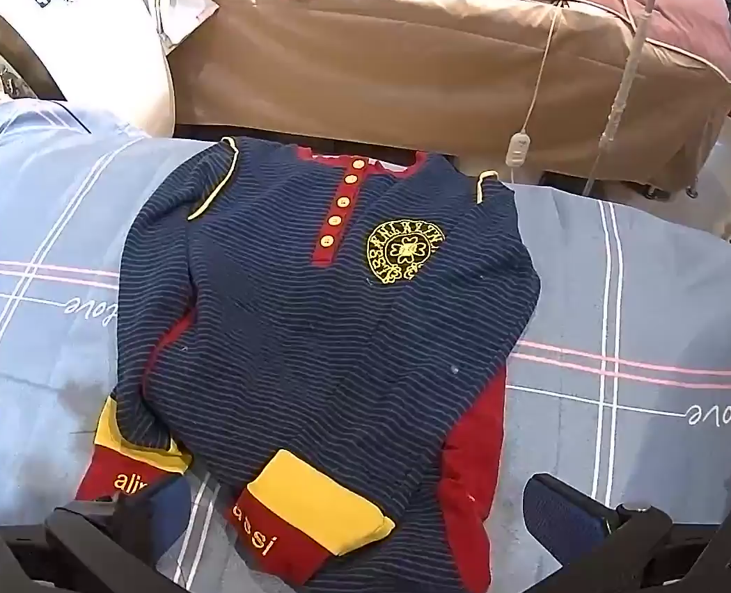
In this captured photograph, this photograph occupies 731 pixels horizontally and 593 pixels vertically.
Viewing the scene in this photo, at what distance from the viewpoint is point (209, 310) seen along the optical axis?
1.412 feet

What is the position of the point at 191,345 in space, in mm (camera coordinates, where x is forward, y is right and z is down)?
(403, -141, 38)

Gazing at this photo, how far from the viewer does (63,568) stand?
6.8 centimetres

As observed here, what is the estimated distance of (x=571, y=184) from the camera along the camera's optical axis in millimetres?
1178

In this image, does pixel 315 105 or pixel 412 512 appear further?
pixel 315 105

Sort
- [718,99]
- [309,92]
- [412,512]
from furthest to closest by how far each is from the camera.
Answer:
[309,92] > [718,99] > [412,512]

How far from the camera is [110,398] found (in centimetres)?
38.7

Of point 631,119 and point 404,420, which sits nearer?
point 404,420

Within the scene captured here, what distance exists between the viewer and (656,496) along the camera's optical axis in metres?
0.343

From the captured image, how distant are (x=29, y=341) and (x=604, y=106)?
1.088 metres

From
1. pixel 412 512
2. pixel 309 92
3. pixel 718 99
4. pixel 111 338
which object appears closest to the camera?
pixel 412 512

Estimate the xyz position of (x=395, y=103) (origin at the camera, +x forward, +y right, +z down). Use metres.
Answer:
(1.147, 0.068, -0.451)

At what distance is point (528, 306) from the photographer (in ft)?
1.391

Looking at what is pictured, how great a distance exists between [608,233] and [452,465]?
0.306m

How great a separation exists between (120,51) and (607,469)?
1.140 metres

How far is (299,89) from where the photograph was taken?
1189mm

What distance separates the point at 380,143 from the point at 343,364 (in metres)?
0.943

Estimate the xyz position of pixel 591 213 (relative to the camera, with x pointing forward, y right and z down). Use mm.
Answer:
(522, 244, -95)

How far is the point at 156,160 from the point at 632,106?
3.008 ft

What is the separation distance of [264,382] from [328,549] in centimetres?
14.6

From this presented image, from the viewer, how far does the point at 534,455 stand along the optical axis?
371 millimetres

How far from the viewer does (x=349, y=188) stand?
0.515 metres

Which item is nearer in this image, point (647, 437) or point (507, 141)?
point (647, 437)
